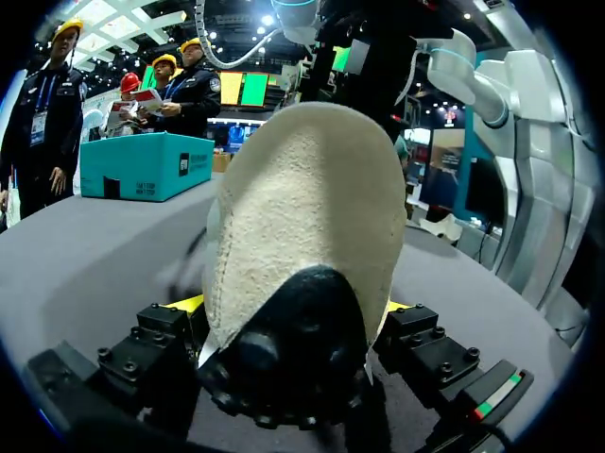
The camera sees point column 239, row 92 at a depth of 13.4 ft.
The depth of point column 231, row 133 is 13.2 ft.
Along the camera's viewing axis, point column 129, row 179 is 1.0 ft out.
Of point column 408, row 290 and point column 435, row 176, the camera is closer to point column 408, row 290.
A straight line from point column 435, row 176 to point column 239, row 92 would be 16.2 ft long.
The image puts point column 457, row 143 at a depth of 8.4 ft.
